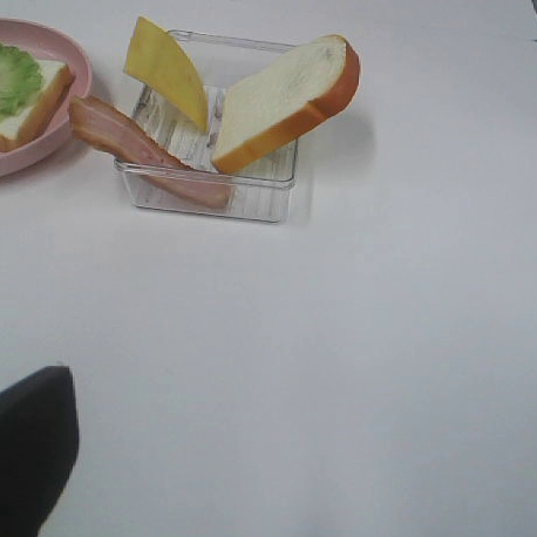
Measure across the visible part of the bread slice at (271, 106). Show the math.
True size ≈ 13.0 cm
Endpoints: (216, 140), (357, 55)
Apparent size = √((357 − 216)² + (140 − 55)²) = 165 px
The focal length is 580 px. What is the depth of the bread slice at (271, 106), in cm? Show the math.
Distance from the camera = focal length × true size / apparent size = 580 × 13.0 / 165 = 45.7 cm
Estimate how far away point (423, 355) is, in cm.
39.4
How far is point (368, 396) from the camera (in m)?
0.37
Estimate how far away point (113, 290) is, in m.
0.41
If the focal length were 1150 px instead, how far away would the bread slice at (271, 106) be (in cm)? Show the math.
Distance from the camera = focal length × true size / apparent size = 1150 × 13.0 / 165 = 90.6 cm
